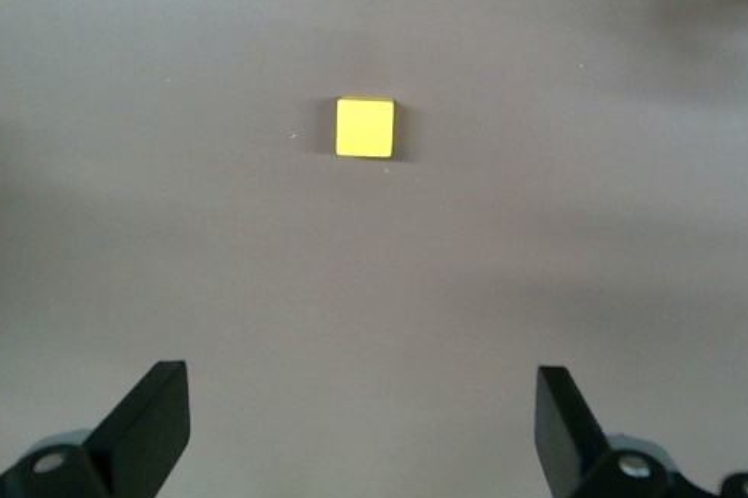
I need the distance between the fingertips and the yellow block at pixel 364,127. [cm] Round it. 37
